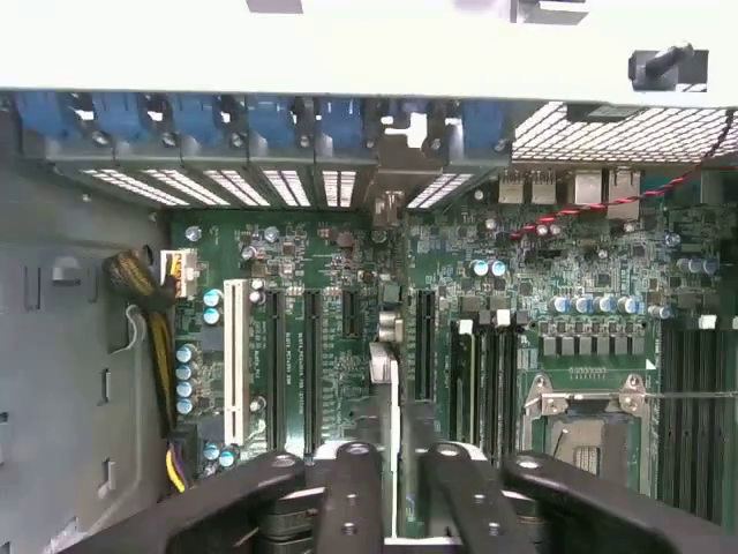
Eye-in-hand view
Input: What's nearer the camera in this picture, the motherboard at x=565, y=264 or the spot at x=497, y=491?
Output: spot at x=497, y=491
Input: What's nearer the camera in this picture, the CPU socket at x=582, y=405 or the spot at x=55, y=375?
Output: spot at x=55, y=375
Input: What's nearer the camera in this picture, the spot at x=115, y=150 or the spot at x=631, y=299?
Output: spot at x=115, y=150
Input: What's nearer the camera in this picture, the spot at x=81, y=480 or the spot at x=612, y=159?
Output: spot at x=81, y=480
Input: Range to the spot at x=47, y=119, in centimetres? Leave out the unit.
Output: 12.5
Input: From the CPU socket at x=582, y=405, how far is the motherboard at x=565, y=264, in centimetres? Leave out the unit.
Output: 8.1
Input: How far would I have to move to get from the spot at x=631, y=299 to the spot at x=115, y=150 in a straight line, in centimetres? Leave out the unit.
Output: 25.6
